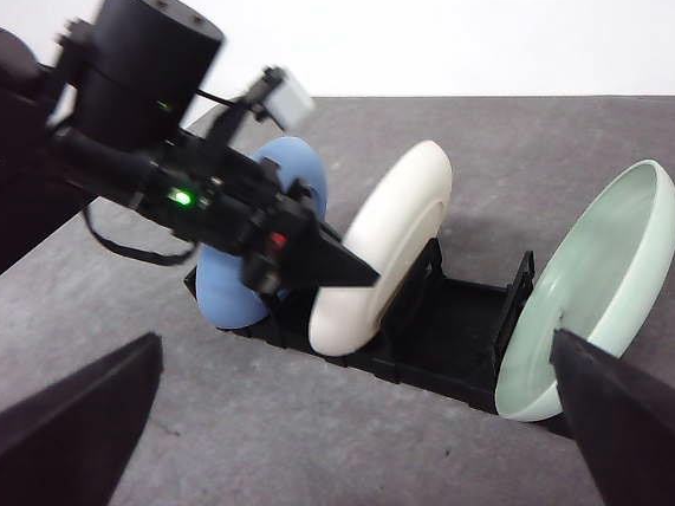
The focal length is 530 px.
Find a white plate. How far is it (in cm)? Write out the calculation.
Position in the image: (401, 216)
Edges: (319, 351), (442, 150)
Size in pixels = √((442 − 319)² + (351 − 150)²) = 236 px
Actual size ≈ 18.3 cm
Depth = focal length × actual size / size in pixels = 530 × 18.3 / 236 = 41.1 cm
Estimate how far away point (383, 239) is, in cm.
37.2
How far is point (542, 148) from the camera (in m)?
0.673
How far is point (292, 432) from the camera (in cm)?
46.7
